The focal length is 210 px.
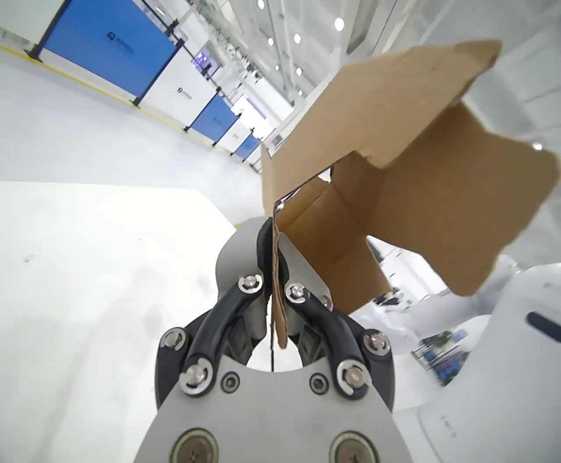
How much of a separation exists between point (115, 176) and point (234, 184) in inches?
112.54

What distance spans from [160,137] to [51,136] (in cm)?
179.2

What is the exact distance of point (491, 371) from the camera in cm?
31.6

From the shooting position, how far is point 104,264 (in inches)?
12.17

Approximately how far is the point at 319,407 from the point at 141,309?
332 mm

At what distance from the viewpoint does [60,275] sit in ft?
0.814

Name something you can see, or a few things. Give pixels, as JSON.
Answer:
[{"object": "carton", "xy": [395, 176]}]

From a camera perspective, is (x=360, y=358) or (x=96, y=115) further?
(x=96, y=115)

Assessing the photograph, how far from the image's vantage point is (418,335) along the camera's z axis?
0.514 meters

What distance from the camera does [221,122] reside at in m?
4.759

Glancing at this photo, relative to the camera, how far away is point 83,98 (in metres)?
2.029

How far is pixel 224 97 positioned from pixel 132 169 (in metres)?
3.526

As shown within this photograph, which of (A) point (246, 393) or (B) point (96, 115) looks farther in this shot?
(B) point (96, 115)

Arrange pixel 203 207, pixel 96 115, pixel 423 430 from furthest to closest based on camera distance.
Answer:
pixel 96 115 > pixel 203 207 > pixel 423 430

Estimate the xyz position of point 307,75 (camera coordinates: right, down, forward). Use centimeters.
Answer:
(102.9, -492.7, 616.7)

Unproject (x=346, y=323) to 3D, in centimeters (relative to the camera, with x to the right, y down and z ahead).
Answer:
(2.7, 3.2, 7.7)

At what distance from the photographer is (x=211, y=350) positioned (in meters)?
0.066

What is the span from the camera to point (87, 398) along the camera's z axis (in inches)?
7.45
